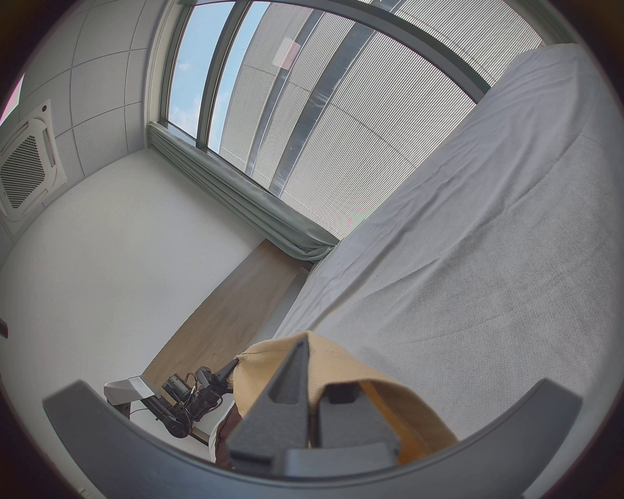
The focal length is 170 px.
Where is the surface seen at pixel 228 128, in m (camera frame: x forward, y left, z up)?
(1.106, 0.686, 0.993)

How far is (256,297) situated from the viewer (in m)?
1.10

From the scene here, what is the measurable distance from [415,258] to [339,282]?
364 mm

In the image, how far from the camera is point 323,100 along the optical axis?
0.77 meters

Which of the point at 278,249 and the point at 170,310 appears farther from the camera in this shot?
the point at 278,249

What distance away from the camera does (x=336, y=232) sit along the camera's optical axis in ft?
4.20

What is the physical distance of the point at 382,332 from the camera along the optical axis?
10.63 inches

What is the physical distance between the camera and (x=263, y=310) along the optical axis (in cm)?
106.5

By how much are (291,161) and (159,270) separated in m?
1.19

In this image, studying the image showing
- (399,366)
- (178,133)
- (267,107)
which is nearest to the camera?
(399,366)

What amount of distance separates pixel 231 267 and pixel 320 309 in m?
0.85

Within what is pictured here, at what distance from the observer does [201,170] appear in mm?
1252

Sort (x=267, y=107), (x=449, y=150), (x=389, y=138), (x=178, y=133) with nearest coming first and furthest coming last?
(x=449, y=150) → (x=389, y=138) → (x=267, y=107) → (x=178, y=133)

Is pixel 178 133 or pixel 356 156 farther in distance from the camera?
pixel 178 133

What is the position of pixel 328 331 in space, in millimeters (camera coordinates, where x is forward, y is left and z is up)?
(447, -47, -230)

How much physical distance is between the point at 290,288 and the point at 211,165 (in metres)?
1.22

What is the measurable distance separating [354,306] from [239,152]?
1424 mm

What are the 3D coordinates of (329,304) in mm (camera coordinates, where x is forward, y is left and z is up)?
(552, -59, -185)

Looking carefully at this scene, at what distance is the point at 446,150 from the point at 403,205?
0.30 m

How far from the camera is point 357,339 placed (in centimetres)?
31.5

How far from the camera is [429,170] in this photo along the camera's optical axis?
54.0 centimetres

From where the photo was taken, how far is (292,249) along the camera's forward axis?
1.31 meters

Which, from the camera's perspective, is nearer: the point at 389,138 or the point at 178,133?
the point at 389,138
